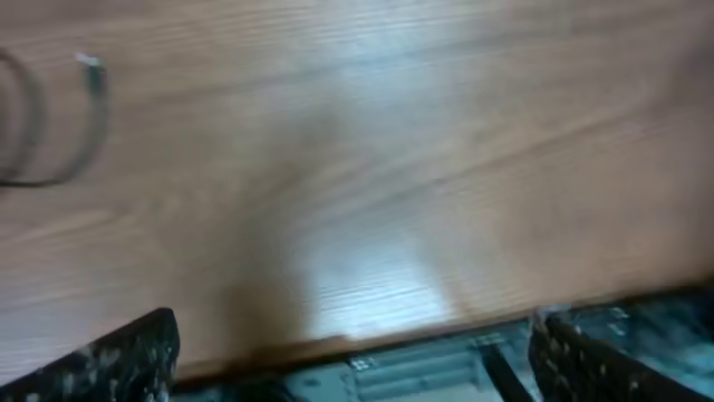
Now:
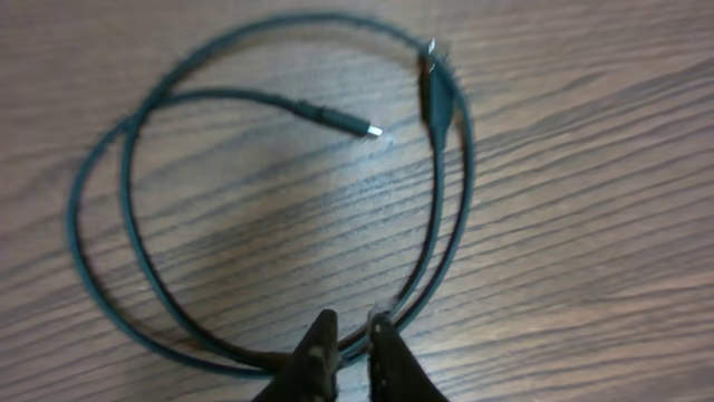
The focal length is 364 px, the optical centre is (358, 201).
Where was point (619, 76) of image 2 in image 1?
out of view
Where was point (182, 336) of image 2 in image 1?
out of view
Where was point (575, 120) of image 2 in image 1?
out of view
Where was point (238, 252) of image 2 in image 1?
out of view
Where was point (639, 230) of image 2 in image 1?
out of view
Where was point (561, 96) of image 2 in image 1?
out of view
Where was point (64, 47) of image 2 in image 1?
out of view
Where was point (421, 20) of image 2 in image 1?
out of view
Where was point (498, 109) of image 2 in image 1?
out of view
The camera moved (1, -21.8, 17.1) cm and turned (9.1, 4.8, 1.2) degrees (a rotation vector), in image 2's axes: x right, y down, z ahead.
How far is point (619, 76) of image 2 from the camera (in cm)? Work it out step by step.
Match in image 1: out of view, so can't triangulate
Estimated depth ≈ 19.1 cm
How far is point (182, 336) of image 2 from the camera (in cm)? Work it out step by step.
Match in image 1: out of view, so can't triangulate
Estimated depth ≈ 16.9 cm
